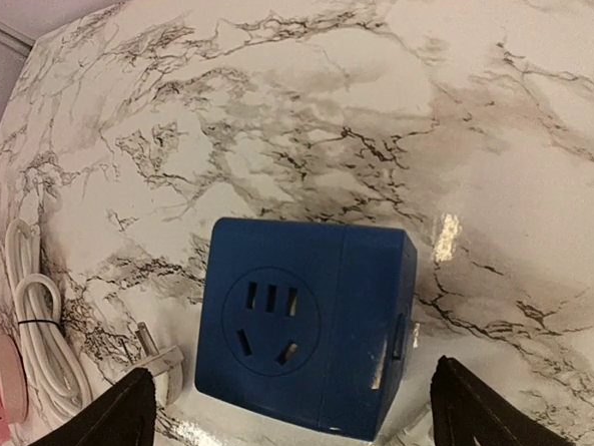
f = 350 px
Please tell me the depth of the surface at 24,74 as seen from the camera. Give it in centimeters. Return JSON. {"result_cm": 39.1}
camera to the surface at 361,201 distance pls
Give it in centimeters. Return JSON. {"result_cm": 15.1}
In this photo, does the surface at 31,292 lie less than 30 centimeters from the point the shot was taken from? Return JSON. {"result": true}
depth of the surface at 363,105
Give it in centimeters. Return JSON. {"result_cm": 15.9}
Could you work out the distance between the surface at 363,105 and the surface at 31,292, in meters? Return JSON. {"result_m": 0.266}
